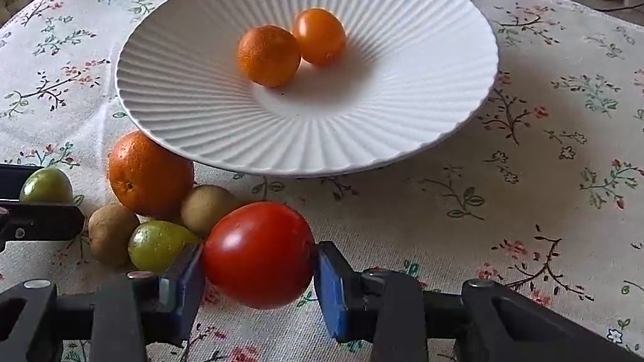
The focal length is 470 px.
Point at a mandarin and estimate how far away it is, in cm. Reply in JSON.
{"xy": [151, 181], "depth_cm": 20.5}
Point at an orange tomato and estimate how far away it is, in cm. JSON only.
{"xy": [319, 35], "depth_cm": 27.1}
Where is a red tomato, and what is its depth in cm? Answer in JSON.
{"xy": [256, 254], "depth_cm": 12.8}
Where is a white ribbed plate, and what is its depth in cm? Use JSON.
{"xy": [418, 66], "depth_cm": 24.9}
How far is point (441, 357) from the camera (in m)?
0.15
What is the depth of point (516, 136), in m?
0.23
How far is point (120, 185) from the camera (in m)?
0.21
